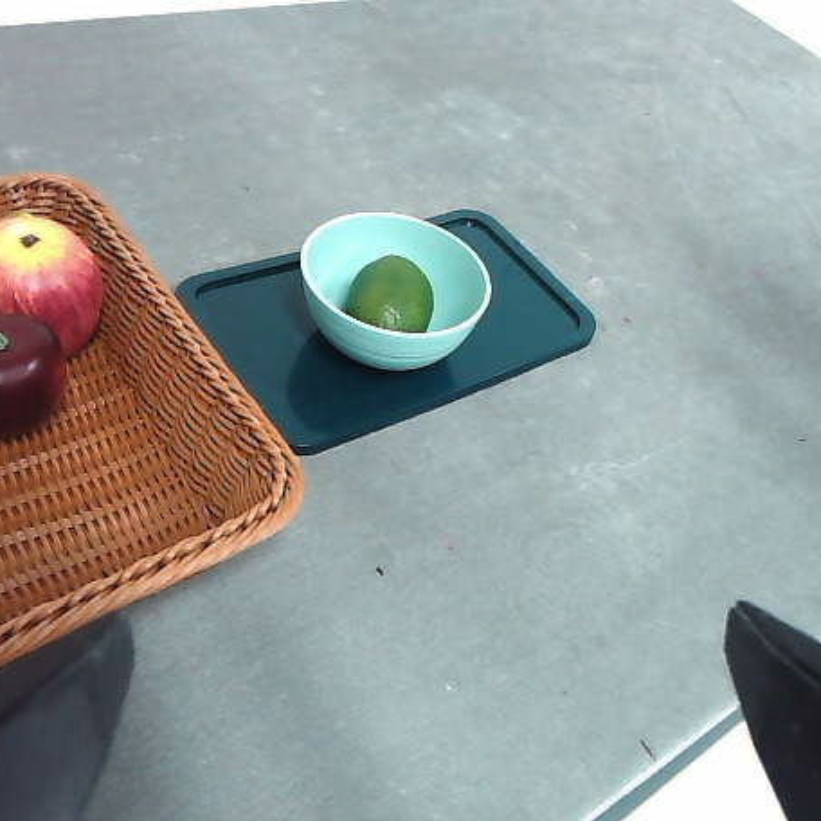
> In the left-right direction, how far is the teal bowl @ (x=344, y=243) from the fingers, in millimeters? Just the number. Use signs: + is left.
+58
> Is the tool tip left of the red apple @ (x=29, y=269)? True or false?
False
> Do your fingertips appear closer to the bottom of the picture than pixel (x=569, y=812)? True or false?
False
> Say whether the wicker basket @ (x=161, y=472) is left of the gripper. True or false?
True
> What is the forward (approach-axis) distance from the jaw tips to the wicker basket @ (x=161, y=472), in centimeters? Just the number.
29.6
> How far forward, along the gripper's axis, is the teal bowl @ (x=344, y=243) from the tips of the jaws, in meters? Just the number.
0.437
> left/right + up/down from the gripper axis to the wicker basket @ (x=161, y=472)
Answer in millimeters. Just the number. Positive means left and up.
(+146, -101)
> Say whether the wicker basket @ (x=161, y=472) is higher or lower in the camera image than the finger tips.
Higher
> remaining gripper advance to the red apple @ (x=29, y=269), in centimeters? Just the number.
31.8
